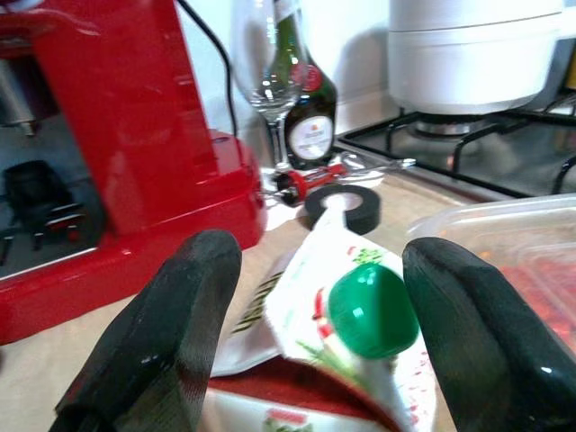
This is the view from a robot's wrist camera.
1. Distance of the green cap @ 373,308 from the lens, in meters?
Approximately 0.10 m.
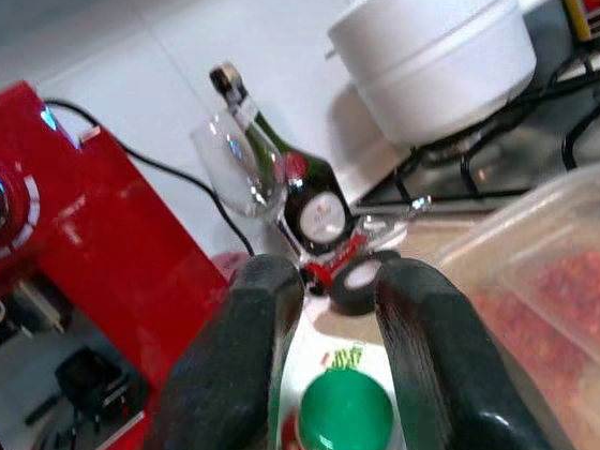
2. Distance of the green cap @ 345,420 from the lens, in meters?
Approximately 0.12 m.
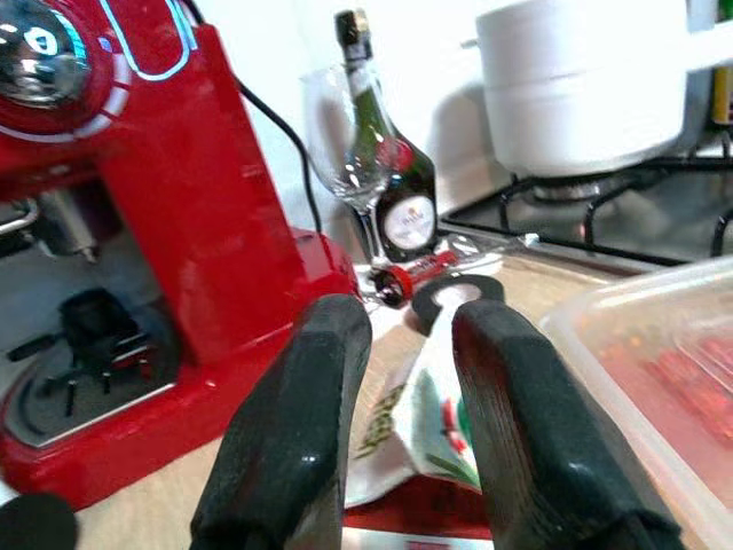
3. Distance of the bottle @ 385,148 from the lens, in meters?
Approximately 0.43 m.
